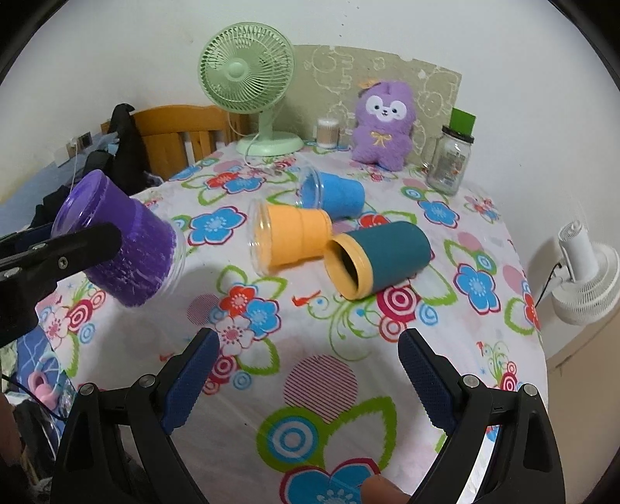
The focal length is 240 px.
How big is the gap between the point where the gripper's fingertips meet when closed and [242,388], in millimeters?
93

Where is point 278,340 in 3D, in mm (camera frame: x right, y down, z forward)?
(-27, 66, 203)

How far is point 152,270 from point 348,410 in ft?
0.560

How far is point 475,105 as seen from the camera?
1.209 feet

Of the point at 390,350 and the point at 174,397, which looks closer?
the point at 174,397

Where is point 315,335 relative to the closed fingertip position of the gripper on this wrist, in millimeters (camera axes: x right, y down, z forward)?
(5, 27, 80)

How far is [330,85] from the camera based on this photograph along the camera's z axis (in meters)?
0.481

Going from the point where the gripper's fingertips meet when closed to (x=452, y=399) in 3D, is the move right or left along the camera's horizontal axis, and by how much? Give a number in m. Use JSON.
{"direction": "right", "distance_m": 0.048}

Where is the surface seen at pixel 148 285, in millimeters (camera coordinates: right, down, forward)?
(-96, 12, 119)

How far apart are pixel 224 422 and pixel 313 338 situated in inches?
4.22

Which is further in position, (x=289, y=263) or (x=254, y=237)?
(x=254, y=237)

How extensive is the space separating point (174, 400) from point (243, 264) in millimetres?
209

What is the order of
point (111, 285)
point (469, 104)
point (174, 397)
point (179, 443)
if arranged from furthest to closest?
point (469, 104) > point (179, 443) > point (111, 285) > point (174, 397)

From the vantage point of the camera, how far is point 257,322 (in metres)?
0.215

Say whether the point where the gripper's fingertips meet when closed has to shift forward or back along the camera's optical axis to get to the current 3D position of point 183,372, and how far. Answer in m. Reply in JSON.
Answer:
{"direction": "back", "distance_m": 0.055}

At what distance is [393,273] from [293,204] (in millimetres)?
201

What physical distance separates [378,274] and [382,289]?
0.159 ft

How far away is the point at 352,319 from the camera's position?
0.222m

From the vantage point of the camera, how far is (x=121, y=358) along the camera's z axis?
16.8 cm

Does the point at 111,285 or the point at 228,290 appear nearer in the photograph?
the point at 111,285

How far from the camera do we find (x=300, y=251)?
0.240 meters

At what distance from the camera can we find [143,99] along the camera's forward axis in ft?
2.050

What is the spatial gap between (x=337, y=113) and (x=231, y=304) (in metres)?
0.552

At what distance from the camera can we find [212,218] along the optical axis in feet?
1.072

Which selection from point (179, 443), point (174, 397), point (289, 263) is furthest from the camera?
point (289, 263)

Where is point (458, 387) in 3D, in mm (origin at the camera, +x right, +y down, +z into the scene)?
(53, 43, 64)

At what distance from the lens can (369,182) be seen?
42.8 cm
